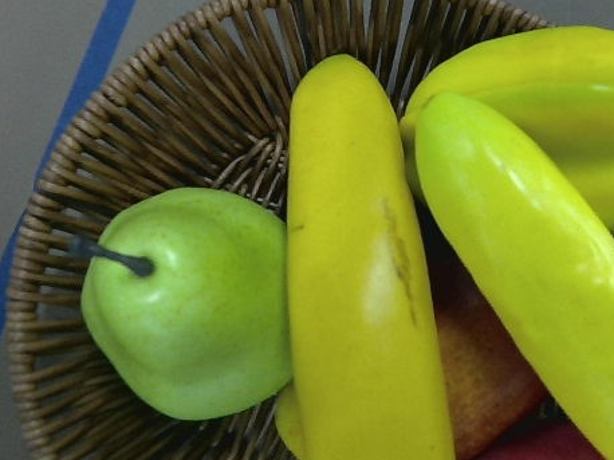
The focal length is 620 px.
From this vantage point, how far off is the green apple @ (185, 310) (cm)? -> 16.2 centimeters.
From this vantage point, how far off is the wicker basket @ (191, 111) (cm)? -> 22.9 centimeters.
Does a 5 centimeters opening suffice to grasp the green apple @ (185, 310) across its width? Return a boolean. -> False
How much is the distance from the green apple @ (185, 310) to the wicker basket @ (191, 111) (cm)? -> 9.4 centimeters.
